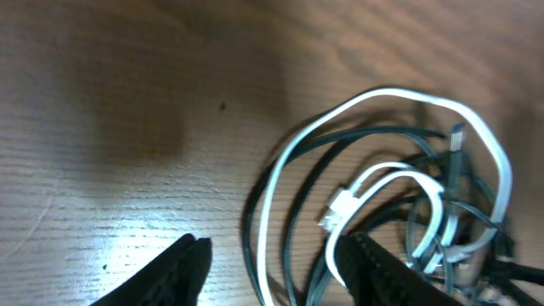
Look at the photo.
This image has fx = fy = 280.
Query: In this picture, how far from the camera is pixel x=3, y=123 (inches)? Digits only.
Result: 3.9
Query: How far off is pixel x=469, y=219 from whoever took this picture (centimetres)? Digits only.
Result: 22.4
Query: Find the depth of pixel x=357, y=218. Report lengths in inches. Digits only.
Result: 7.0
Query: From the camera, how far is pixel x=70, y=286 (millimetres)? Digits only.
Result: 116
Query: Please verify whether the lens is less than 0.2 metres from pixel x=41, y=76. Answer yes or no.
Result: yes
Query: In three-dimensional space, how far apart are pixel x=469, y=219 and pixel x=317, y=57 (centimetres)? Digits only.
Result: 19.0
